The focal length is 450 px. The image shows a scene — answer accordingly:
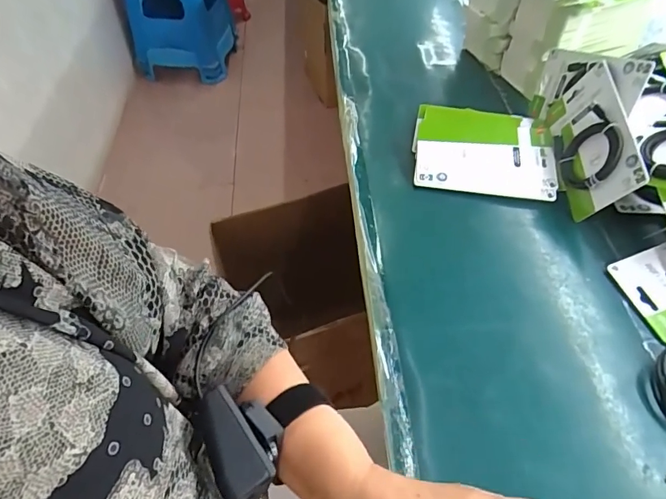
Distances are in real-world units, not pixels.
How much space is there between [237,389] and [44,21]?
1.56 meters

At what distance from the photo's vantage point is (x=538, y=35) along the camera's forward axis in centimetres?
69.0

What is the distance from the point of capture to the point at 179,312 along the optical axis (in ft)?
1.06

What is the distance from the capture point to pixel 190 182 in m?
1.95

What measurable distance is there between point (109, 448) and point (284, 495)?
31.3 centimetres

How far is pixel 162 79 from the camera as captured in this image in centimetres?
207.2

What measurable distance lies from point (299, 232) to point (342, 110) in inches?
16.37

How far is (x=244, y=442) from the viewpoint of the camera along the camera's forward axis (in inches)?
11.02

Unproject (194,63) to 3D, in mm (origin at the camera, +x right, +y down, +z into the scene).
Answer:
(-605, -814, 1956)

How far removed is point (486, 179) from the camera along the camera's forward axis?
0.59 metres

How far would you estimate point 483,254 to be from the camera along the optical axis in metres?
0.52

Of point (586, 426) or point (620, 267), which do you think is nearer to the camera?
point (586, 426)

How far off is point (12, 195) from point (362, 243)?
1.224 feet

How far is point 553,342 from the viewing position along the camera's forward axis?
452mm

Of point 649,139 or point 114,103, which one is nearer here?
point 649,139

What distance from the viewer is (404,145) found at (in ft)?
2.14

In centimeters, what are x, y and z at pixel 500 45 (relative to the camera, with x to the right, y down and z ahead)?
(28.4, -34.6, 75.7)

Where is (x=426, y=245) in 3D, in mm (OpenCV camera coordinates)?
(111, -4, 532)

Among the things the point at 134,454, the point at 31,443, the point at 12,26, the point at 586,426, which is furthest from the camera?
the point at 12,26

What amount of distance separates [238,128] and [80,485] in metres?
1.99

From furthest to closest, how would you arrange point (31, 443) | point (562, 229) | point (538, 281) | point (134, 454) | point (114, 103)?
point (114, 103), point (562, 229), point (538, 281), point (134, 454), point (31, 443)

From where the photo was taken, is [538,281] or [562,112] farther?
[562,112]

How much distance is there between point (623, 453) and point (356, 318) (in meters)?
0.43
